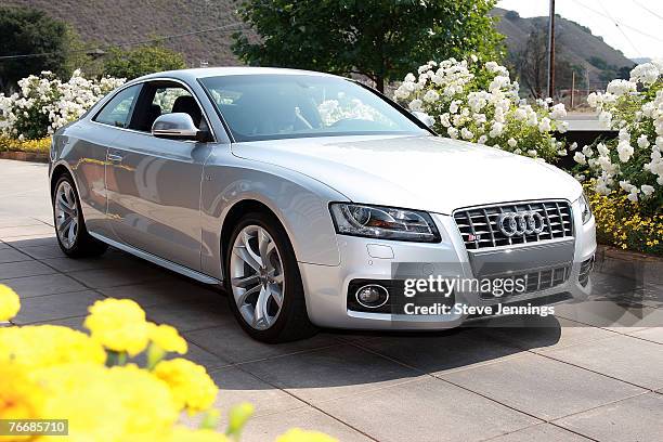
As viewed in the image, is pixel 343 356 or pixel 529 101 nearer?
pixel 343 356

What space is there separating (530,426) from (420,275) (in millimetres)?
941

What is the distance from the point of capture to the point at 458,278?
4.35 meters

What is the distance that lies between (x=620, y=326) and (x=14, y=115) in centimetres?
1871

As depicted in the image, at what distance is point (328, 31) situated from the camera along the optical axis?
1519 centimetres

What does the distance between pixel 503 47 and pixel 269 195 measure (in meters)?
12.1

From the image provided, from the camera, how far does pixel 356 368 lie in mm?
4582

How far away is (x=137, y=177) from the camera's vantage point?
603cm

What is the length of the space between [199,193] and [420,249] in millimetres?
1665

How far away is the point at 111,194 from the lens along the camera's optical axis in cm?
644

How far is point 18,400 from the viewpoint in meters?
0.85

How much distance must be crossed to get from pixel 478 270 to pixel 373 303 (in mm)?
561

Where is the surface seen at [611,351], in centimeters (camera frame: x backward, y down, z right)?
(-488, 74, 158)

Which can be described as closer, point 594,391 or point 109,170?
point 594,391

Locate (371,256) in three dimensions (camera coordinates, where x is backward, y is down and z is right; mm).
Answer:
(-4332, 176, 198)

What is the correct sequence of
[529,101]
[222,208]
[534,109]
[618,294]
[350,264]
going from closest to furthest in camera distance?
1. [350,264]
2. [222,208]
3. [618,294]
4. [534,109]
5. [529,101]

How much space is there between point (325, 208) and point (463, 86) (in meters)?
5.81

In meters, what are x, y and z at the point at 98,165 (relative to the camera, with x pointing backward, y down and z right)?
(-6.65, -0.43, -1.80)

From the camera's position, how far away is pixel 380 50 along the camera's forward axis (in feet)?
49.7

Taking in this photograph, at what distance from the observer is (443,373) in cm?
449

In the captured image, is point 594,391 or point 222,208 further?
point 222,208

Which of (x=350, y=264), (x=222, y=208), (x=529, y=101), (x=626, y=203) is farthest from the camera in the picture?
(x=529, y=101)

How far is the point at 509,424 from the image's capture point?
377 cm
